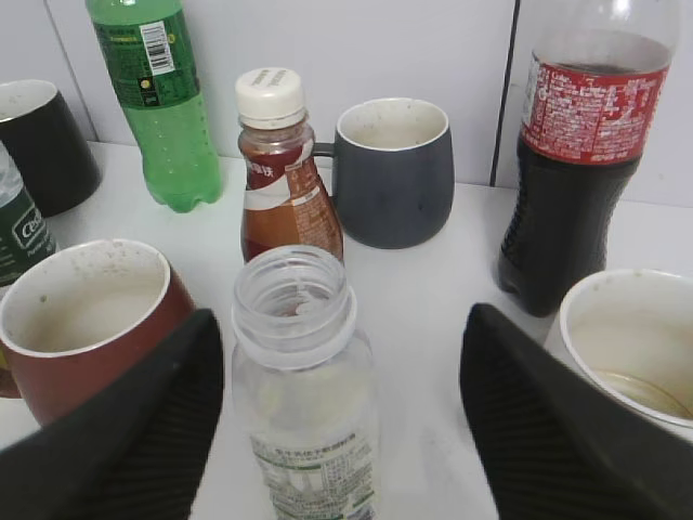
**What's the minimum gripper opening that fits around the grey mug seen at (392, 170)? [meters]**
0.083 meters

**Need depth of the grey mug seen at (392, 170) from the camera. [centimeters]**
33.3 centimeters

